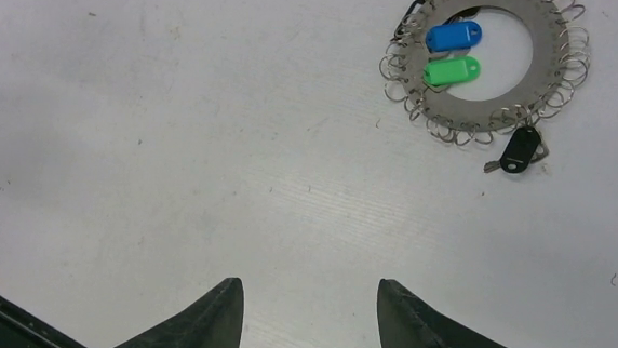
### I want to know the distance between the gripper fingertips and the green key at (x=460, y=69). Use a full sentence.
The straight-line distance between the gripper tips and the green key at (x=460, y=69) is 12.0 inches.

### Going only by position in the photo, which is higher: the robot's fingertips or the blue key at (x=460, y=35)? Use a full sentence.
The blue key at (x=460, y=35) is higher in the photo.

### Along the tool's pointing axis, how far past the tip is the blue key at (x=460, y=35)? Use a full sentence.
Along the gripper's pointing direction, the blue key at (x=460, y=35) lies ahead of the fingertips by 11.5 inches.

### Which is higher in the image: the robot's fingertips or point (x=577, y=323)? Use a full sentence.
In the image, the robot's fingertips appear higher than point (x=577, y=323).

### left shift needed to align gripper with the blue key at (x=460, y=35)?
no

